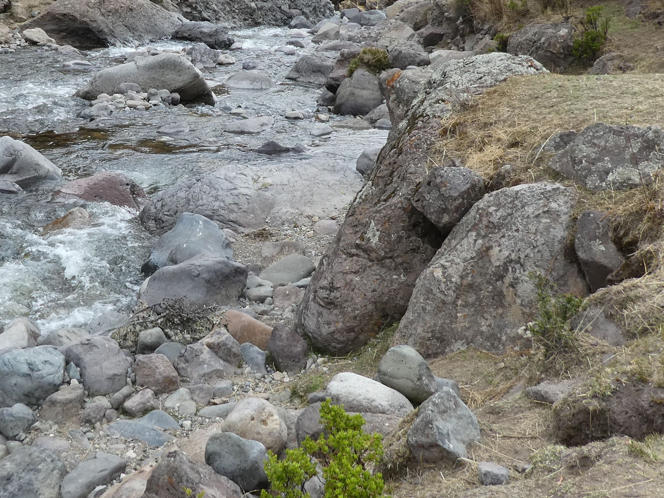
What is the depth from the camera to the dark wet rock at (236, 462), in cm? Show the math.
Edge pixels: (205, 458), (268, 458)
Physical span across the line of sight ≈ 28.5 cm
Span in the image = 268 - 205 = 63 px
Focal length ≈ 810 px
Distance = focal length * physical span / span in the image = 810 * 28.5 / 63 = 366.4 cm
